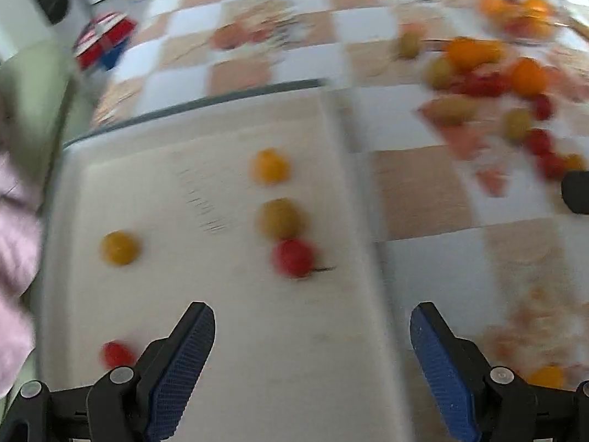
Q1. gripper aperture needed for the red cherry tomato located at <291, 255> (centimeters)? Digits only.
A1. 2.4

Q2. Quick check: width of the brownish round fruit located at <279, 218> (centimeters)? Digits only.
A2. 2.6

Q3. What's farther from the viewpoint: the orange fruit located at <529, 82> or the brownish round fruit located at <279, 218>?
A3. orange fruit

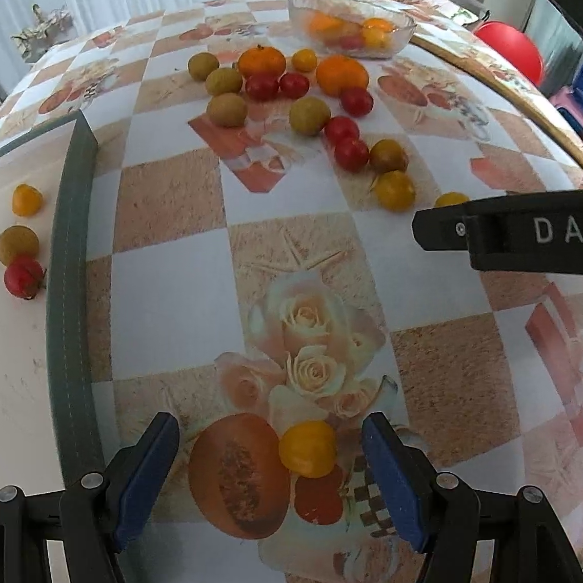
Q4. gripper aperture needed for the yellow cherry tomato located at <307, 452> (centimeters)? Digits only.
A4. 2.1

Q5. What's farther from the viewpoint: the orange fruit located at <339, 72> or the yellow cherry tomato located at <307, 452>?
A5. orange fruit

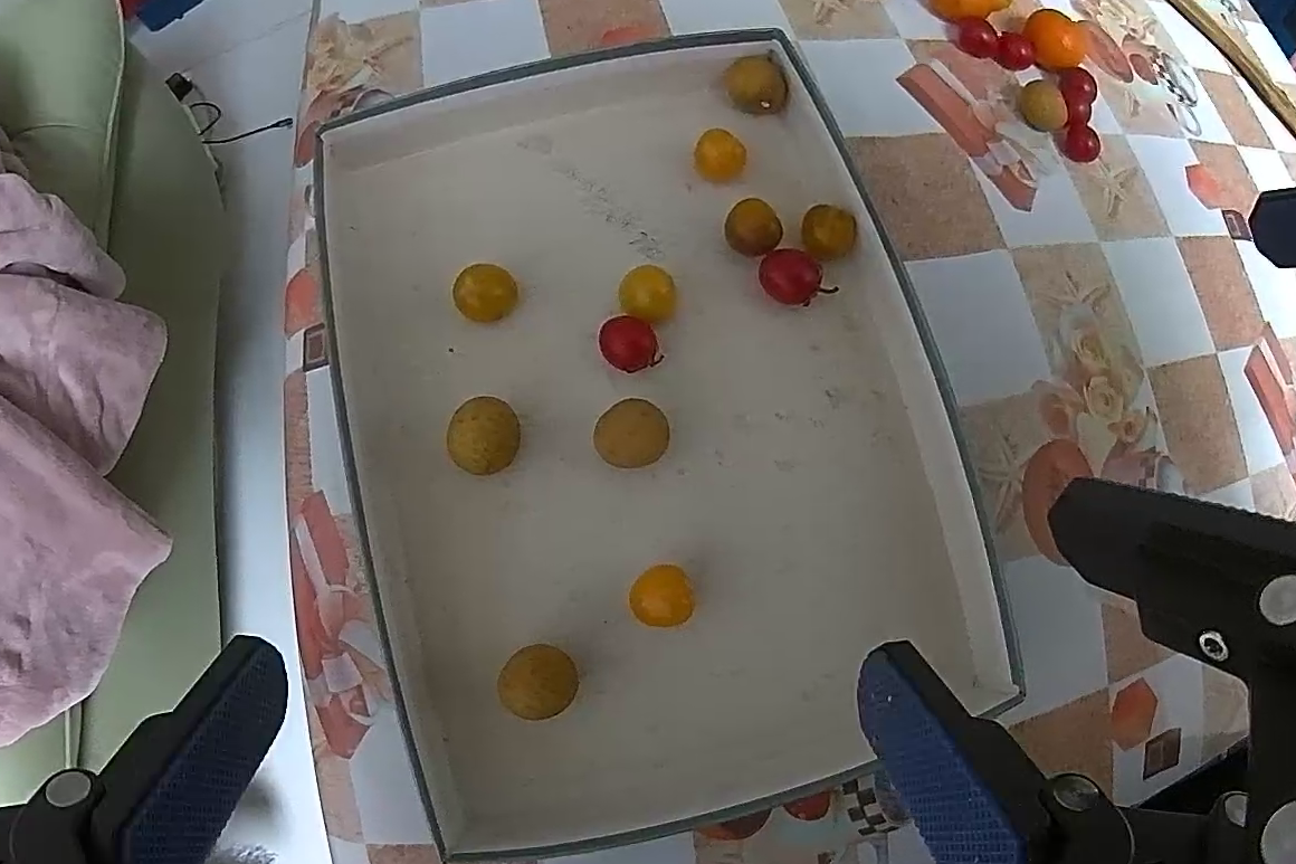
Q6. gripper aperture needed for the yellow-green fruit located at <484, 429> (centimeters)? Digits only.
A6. 2.6

